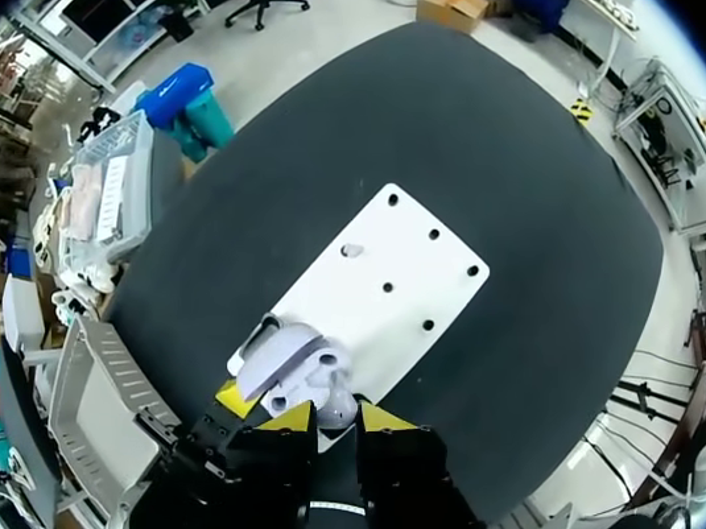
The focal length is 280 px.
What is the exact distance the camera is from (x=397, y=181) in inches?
12.97

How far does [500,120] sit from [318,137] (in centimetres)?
27.2

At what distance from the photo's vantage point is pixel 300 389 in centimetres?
11.4

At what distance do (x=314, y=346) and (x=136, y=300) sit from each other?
1.238ft

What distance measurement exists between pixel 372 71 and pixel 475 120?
17.3 centimetres

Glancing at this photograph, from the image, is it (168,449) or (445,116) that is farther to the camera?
(445,116)

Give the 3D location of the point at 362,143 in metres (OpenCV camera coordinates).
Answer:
(0.014, -0.160, 0.342)

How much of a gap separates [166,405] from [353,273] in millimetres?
330

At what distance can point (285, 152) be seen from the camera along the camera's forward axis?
1.137ft

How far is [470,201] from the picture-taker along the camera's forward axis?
0.32m

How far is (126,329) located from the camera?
324 mm

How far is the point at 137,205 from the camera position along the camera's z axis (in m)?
0.45

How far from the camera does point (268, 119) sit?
35.9cm

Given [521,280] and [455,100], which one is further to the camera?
[455,100]

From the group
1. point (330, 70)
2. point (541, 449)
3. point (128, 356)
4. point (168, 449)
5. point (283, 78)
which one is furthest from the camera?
point (283, 78)

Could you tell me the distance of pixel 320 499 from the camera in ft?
0.88

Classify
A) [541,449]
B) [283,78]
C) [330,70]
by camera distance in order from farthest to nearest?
[283,78] > [330,70] > [541,449]

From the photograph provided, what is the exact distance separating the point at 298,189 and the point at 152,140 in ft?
1.72

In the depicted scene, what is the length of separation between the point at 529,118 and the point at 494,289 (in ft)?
0.98

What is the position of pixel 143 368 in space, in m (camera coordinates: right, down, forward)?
(-0.318, 0.149, 0.312)

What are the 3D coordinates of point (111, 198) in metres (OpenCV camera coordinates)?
(-0.593, -0.191, 0.488)

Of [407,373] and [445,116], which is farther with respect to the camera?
[445,116]

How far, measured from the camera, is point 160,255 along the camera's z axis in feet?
1.11
